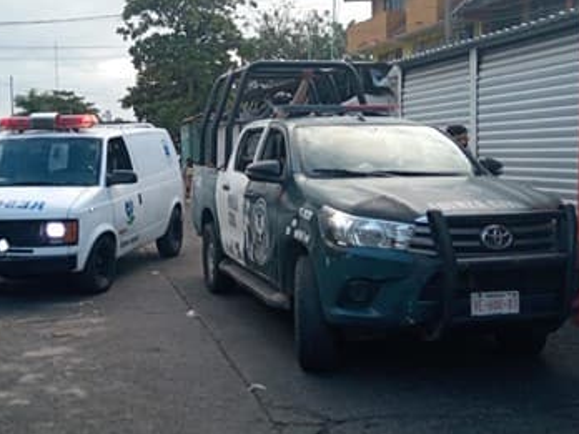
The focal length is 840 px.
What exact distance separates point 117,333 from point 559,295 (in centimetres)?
380

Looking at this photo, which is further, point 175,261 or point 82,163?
point 175,261

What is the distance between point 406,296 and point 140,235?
6.22 m

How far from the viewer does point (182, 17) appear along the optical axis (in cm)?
4052

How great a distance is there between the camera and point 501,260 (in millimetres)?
5398

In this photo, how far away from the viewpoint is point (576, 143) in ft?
27.4

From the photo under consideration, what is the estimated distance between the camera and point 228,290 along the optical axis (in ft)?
30.9

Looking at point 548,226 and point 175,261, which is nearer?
point 548,226

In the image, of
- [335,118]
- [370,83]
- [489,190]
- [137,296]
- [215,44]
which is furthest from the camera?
[215,44]

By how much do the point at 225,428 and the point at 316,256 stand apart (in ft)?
4.35

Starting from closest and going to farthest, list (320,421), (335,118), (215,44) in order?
(320,421)
(335,118)
(215,44)

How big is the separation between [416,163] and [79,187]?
4224 mm

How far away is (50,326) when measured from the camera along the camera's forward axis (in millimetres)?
7723

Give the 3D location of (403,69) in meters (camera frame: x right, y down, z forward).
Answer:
(1.60, -2.09, 12.03)

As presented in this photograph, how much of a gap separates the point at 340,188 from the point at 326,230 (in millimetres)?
576

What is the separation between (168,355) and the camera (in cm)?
664

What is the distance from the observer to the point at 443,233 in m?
5.27

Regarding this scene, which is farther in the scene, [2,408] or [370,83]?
[370,83]

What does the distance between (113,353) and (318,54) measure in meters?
35.8

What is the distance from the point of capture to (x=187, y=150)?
3099cm

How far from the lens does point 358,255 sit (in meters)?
5.36

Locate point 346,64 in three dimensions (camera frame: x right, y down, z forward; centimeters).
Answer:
(73, -196, 1089)

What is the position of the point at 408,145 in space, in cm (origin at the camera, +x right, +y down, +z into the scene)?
(98, -59, 706)
